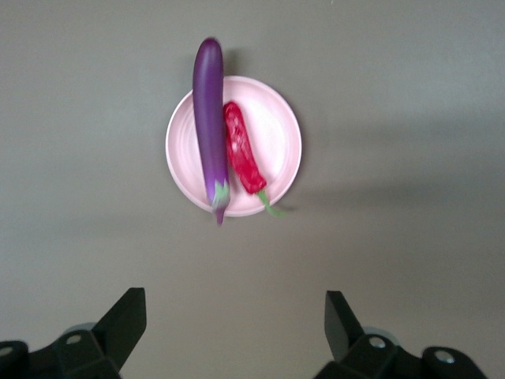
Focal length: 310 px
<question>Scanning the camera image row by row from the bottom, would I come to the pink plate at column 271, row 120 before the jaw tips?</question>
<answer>No.</answer>
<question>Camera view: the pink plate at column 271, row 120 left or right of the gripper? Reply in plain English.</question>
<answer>Right for the pink plate.</answer>
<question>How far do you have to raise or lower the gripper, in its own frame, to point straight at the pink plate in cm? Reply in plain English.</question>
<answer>14.2 centimeters up relative to the gripper axis.</answer>
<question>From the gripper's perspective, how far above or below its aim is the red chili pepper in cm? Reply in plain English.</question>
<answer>I'd say 8.7 centimeters up.</answer>
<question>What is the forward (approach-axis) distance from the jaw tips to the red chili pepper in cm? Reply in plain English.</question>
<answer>About 27.2 centimeters.</answer>
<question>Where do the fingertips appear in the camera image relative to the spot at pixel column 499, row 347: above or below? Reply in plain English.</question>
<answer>The fingertips appear above the spot at pixel column 499, row 347 in the camera image.</answer>
